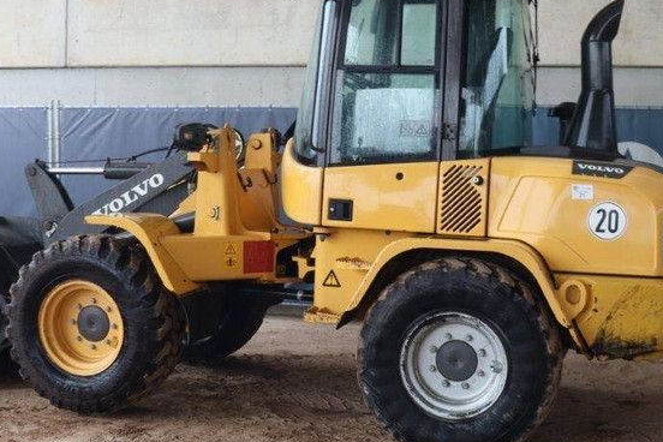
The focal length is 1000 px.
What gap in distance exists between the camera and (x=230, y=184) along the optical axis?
19.9 feet

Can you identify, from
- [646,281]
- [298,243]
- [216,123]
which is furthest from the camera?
[216,123]

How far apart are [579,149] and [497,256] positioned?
2.37 feet

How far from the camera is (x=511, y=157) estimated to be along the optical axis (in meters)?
5.26

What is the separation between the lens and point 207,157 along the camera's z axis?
5919mm

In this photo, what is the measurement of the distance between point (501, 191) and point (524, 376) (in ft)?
3.07

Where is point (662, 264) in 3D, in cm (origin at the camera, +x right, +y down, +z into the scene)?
(162, 21, 507)

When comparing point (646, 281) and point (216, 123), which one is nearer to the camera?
point (646, 281)

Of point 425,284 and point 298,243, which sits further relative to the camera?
point 298,243

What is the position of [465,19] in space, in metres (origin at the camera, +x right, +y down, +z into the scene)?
(0.69, -1.04, 5.23)

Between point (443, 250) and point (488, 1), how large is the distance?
1.35 meters

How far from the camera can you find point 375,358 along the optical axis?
527cm

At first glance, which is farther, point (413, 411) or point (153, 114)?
point (153, 114)

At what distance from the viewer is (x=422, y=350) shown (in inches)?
210

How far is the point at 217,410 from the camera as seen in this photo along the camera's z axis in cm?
616

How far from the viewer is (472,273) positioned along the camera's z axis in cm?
516

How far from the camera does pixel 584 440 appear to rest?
583cm

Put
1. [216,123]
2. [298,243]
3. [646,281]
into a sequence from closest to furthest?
[646,281] → [298,243] → [216,123]

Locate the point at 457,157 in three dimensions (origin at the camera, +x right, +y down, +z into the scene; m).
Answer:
(0.65, -0.33, 5.25)

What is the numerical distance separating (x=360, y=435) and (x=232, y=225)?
4.72ft

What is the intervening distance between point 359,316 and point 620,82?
16.6 ft

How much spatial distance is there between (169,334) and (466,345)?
5.64ft

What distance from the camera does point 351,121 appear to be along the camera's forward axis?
543cm
